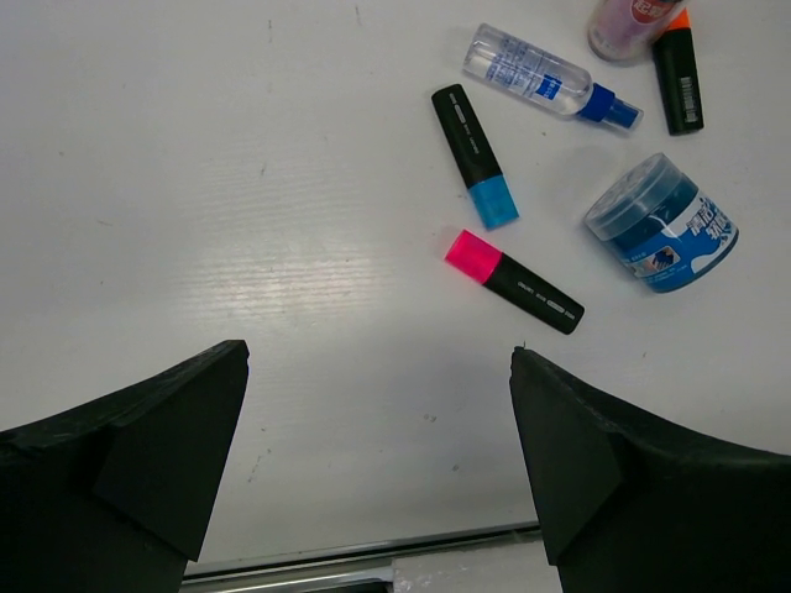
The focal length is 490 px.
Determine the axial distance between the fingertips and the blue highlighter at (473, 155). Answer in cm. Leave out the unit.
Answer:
21
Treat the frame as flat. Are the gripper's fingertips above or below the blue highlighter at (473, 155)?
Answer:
below
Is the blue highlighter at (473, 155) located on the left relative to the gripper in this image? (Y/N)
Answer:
N
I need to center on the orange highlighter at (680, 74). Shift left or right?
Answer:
right
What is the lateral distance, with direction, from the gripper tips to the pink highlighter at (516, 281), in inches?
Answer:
right by 3
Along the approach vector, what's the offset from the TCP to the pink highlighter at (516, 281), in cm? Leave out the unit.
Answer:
14
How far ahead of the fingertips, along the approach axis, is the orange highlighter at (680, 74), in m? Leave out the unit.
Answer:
0.27
